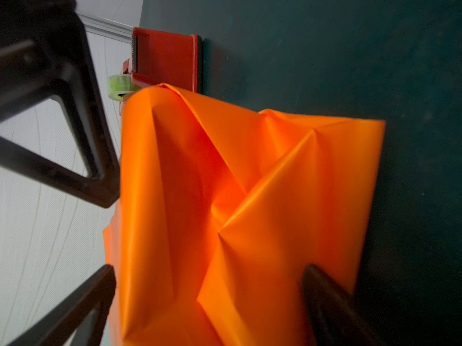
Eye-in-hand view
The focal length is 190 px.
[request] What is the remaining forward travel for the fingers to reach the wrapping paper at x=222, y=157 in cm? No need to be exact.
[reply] The remaining forward travel before the fingers are even with the wrapping paper is 2 cm.
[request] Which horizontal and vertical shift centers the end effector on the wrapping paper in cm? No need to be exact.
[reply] The horizontal and vertical correction to target the wrapping paper is 1 cm to the right and 5 cm up.
